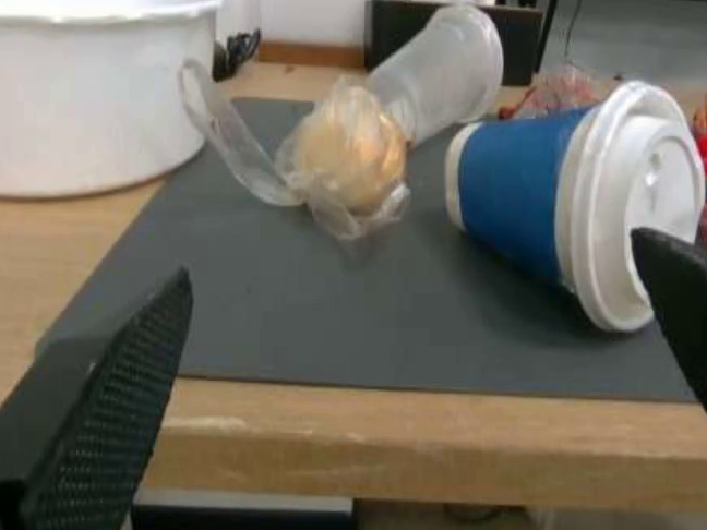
The spot at <694, 426>: less than 0.41 m from camera?
=> Yep.
Which is closer: the spot at <562, 431>, the spot at <24, 228>? Tell me briefly.
=> The spot at <562, 431> sits closer.
Which lies at the greater depth: the spot at <204, 436> or the spot at <378, 141>? Tell me briefly.
=> The spot at <378, 141> is farther.
In this image, is the spot at <388, 252> over 0.2 m away from the camera?
=> Yep.
